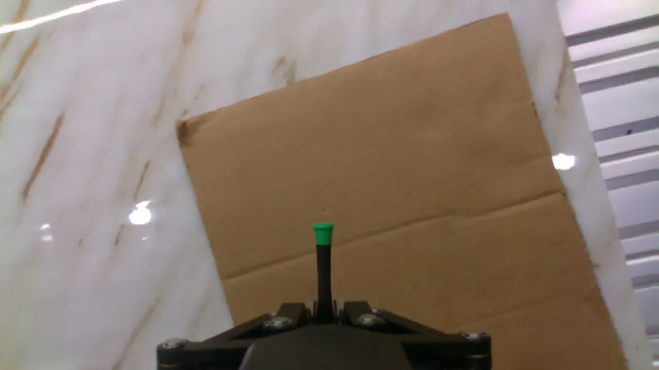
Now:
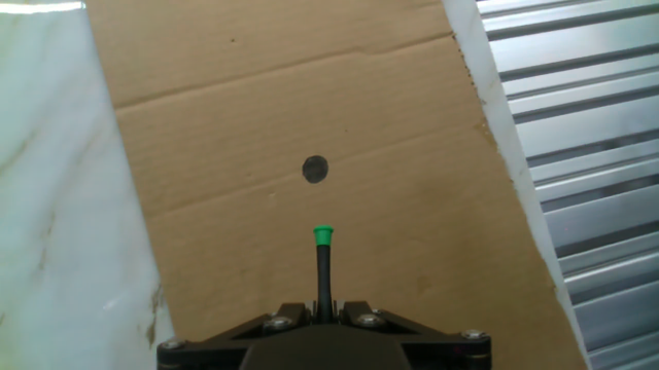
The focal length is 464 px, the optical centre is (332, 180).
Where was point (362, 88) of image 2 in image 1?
[454, 256]
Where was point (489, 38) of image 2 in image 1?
[609, 187]
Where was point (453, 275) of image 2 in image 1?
out of view
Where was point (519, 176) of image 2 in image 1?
[632, 352]
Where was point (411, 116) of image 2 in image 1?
[508, 287]
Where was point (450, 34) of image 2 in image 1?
[559, 190]
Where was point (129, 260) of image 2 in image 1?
out of view
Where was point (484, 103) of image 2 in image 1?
[596, 268]
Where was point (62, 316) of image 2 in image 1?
out of view
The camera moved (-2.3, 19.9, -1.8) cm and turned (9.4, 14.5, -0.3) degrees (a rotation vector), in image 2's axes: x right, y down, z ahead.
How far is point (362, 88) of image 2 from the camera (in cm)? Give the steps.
In image 1: (454, 256)
Lens distortion: small
Without the rotation = (454, 256) rotated by (-9.4, -14.5, 0.3) degrees = (335, 334)
Parallax in y = 334 − 88 = 246 px
Pixels from centre = 334 − 180 = 154 px
Depth = (focal length × move down − pixels from centre × move ahead) / parallax = (464 × 19.9 − 154 × (-1.8)) / 246 = (9233.6 − (-277.2)) / 246 = 9510.8 / 246 = 38.7 cm
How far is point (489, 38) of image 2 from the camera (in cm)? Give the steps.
In image 1: (609, 187)
Lens distortion: small
Without the rotation = (609, 187) rotated by (-9.4, -14.5, 0.3) degrees = (470, 261)
Parallax in y = 261 − 38 = 223 px
Pixels from centre = 261 − 180 = 81 px
Depth = (focal length × move down − pixels from centre × move ahead) / parallax = (464 × 19.9 − 81 × (-1.8)) / 223 = (9233.6 − (-145.8)) / 223 = 9379.4 / 223 = 42.1 cm
